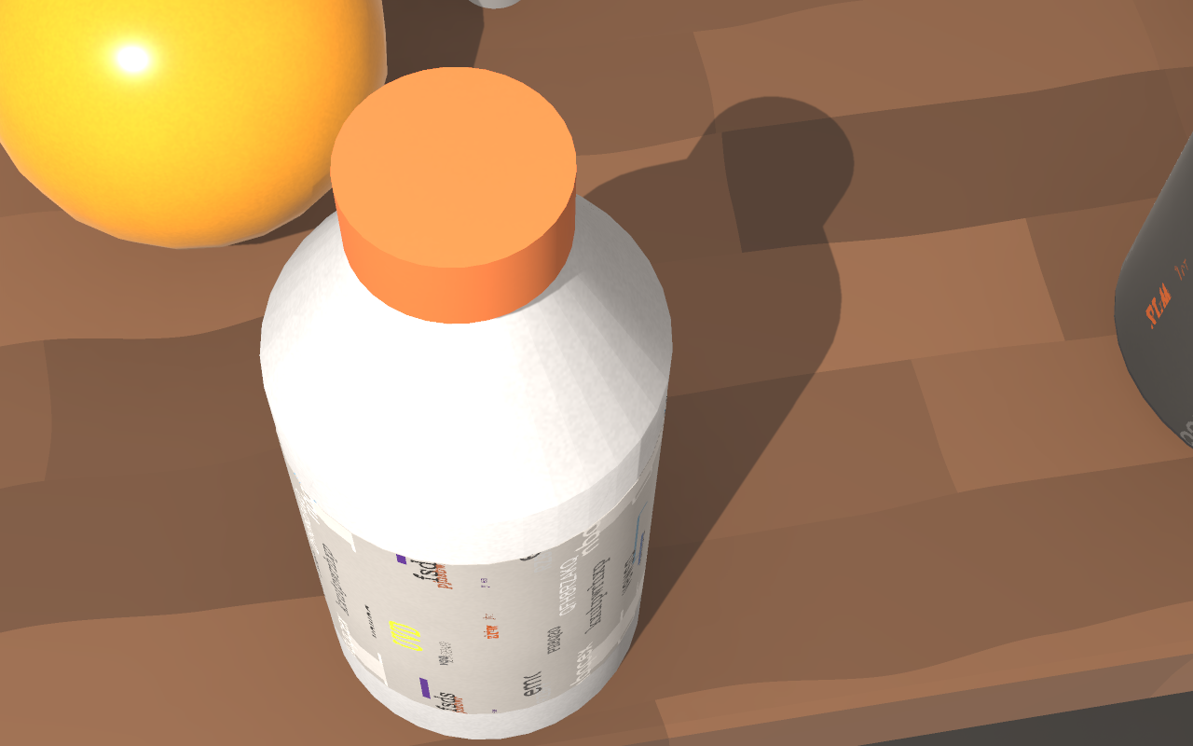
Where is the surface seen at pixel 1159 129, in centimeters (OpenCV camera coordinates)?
(12.6, -5.4, 39.3)

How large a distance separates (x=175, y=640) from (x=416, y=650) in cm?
6.7

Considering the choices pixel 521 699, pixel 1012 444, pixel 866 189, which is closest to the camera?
pixel 521 699

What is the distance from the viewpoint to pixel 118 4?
0.312m

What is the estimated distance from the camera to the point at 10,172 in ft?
1.244

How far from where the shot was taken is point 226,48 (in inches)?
12.39

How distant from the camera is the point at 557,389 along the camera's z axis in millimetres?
232

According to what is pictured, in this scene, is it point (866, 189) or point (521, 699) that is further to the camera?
point (866, 189)

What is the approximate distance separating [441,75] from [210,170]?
114 millimetres

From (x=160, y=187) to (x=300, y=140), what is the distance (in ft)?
0.089

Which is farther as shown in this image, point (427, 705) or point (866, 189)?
point (866, 189)

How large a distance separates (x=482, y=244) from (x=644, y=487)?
0.221ft

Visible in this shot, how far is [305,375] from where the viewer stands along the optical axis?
9.37 inches

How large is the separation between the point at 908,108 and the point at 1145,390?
0.278 feet

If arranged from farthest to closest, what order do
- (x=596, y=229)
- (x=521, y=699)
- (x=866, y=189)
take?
1. (x=866, y=189)
2. (x=521, y=699)
3. (x=596, y=229)

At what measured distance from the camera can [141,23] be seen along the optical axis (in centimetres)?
31.2

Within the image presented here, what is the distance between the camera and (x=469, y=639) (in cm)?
27.6

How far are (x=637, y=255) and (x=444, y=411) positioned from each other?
0.138 feet

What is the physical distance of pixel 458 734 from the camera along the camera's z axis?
32.0 centimetres

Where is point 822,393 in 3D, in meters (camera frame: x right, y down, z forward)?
(0.046, 0.004, 0.358)

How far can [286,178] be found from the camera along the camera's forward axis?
0.334m

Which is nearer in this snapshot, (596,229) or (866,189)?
(596,229)

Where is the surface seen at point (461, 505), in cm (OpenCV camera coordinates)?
(-1.8, 1.8, 23.6)
